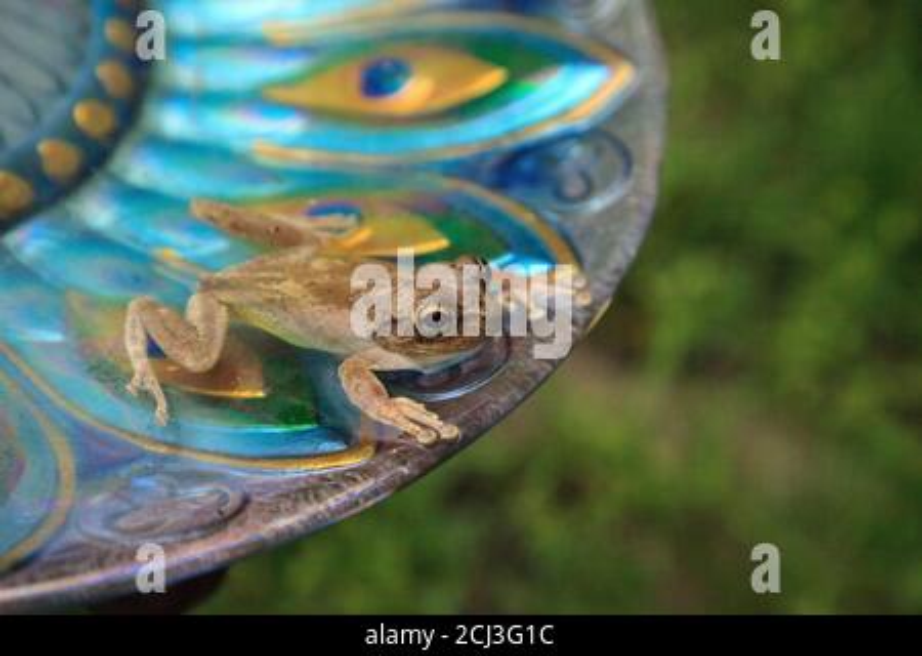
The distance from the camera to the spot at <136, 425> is 245 mm.
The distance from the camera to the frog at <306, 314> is 255 mm.
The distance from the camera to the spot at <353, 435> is 245 mm.
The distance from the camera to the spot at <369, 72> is 292 mm.
